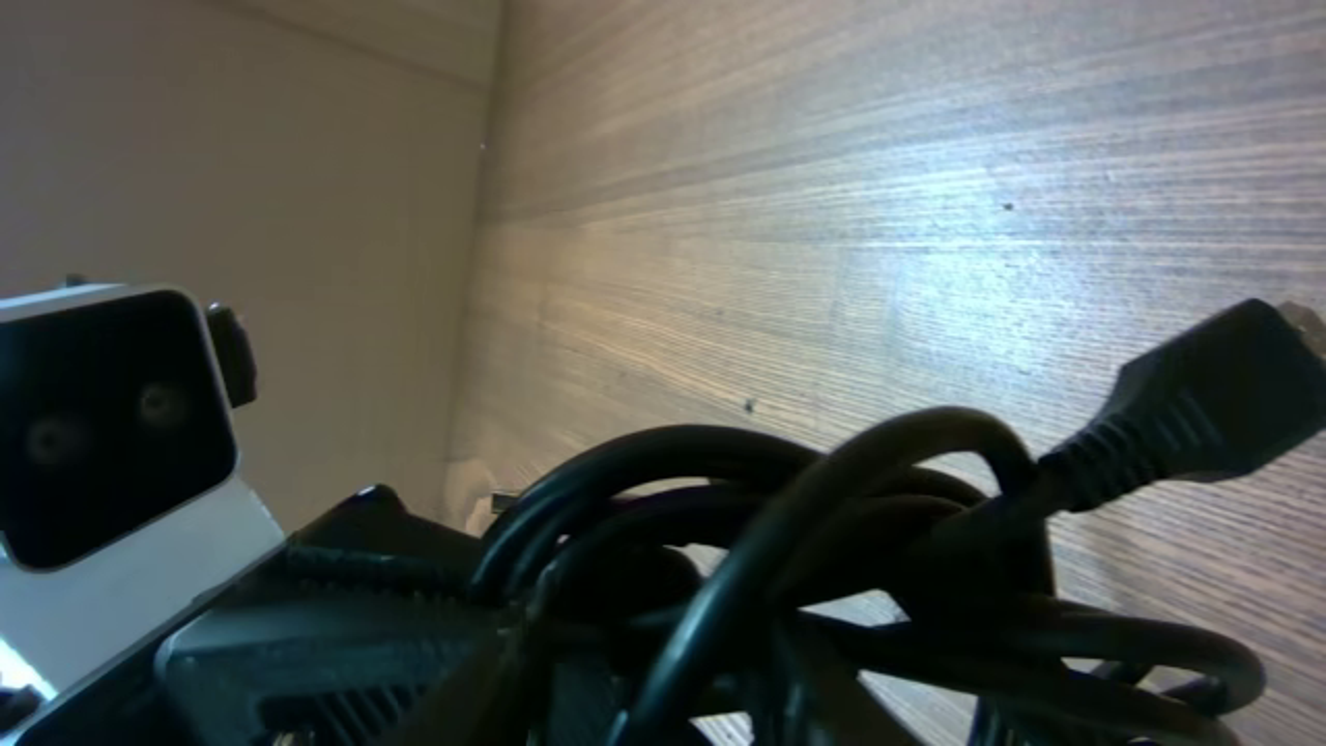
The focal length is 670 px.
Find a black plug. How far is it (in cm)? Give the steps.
Position in the image: (1217, 400)
Opposite edges: (1159, 347), (1224, 477)
Size in the image = √((1224 - 1159)² + (477 - 347)²) = 145 px
True size ≈ 2.0 cm
Depth = focal length × true size / size in the image = 670 × 2.0 / 145 = 9.2 cm
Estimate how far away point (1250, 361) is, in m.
0.097
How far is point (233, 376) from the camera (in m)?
0.147
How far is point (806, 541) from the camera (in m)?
0.087
